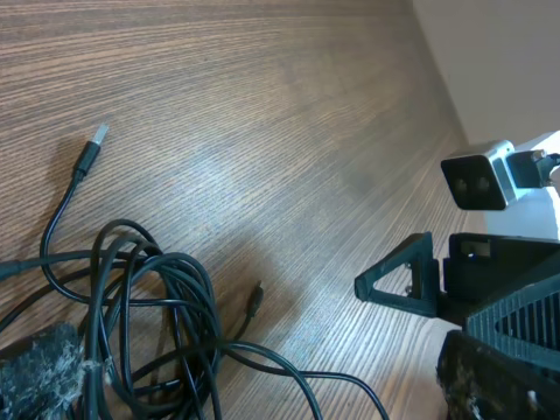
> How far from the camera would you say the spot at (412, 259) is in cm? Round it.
That's 29 cm.
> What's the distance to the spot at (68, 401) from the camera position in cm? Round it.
Looks like 9 cm.
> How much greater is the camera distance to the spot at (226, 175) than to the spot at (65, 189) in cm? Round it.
Around 9 cm deeper.
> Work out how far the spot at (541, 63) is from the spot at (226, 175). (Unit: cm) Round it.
Somewhere around 74 cm.
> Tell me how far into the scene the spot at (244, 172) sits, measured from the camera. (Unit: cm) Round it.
The depth is 30 cm.
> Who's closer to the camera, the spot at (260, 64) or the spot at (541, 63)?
Should be the spot at (260, 64).
